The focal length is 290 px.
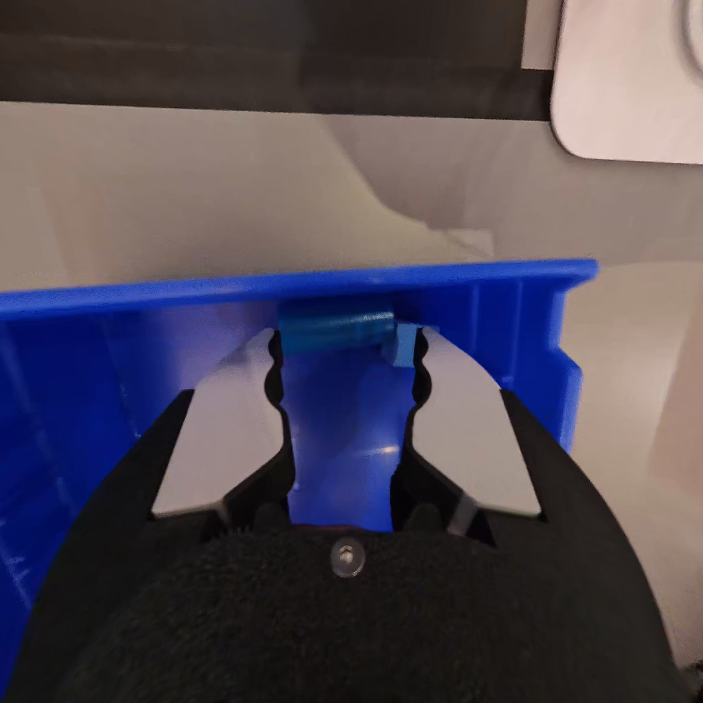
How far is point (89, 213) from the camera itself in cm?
14.9

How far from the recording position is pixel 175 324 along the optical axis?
0.17 metres

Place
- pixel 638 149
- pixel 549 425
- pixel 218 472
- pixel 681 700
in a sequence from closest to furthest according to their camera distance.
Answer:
pixel 681 700, pixel 218 472, pixel 549 425, pixel 638 149

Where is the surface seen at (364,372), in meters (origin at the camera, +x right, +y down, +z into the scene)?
(0.009, 0.014, 0.195)

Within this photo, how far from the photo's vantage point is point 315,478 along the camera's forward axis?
209 mm

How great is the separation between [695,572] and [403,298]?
0.46 metres

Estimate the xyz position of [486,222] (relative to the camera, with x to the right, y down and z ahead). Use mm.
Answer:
(84, -80, 184)

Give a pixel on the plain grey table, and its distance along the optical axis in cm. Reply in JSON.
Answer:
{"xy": [190, 197], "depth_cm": 15.5}

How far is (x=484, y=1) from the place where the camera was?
15.4 centimetres

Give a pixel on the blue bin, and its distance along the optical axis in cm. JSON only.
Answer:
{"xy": [532, 304], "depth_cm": 10.9}

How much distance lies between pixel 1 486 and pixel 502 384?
19.6 centimetres

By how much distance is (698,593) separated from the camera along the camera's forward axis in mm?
329

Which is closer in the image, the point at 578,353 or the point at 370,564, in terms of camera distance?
the point at 370,564

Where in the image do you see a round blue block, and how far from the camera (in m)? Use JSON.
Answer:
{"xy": [331, 333], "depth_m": 0.154}

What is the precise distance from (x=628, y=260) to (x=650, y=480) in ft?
0.68

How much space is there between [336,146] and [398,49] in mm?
56

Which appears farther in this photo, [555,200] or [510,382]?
[555,200]

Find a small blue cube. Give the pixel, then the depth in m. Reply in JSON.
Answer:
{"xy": [404, 348], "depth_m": 0.167}

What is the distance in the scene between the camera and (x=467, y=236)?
0.606 feet

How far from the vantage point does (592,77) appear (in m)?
0.17

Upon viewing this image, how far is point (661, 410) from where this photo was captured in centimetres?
24.9
